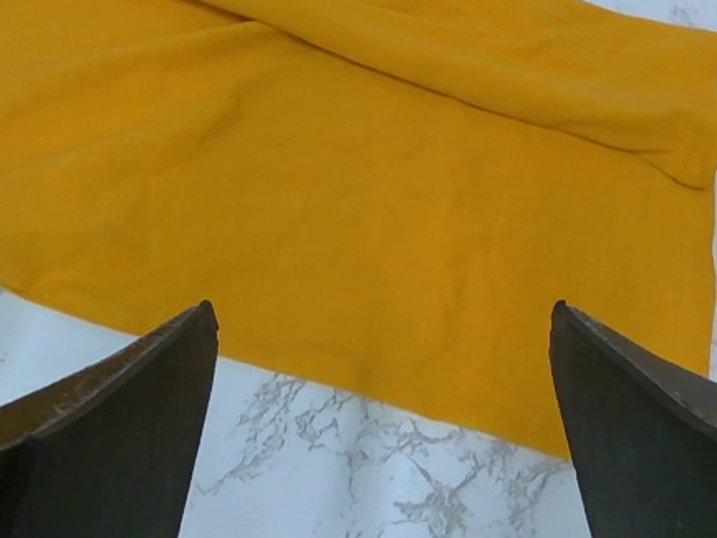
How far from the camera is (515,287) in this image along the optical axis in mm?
349

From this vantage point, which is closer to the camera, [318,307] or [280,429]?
[280,429]

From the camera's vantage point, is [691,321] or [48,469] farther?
[691,321]

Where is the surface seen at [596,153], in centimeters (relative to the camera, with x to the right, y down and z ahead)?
(14.7, -7.1, 38.8)

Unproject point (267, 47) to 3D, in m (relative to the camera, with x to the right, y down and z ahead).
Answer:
(-0.053, -0.129, 0.373)

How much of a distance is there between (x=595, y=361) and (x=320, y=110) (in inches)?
11.03

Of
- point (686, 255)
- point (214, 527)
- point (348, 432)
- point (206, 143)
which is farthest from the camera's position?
point (686, 255)

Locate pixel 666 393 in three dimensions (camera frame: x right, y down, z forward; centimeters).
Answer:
(4.5, 1.8, 9.2)

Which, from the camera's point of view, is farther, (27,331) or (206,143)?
(206,143)

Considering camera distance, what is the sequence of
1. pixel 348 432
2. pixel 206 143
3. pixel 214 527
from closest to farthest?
1. pixel 214 527
2. pixel 348 432
3. pixel 206 143

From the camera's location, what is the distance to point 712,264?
37.3 centimetres

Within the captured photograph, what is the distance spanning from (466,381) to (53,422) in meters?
0.260

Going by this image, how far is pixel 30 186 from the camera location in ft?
1.017

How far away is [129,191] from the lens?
0.329 m

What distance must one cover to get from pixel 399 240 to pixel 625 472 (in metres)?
0.250

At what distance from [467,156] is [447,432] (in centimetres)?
15.7

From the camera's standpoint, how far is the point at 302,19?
368 millimetres

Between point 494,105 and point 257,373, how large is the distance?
8.14 inches

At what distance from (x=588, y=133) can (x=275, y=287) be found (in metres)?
0.211

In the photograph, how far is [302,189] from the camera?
349mm

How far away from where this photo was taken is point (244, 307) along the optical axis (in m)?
0.323

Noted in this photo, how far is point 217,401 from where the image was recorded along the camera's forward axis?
12.12 inches

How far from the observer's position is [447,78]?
37.3 cm
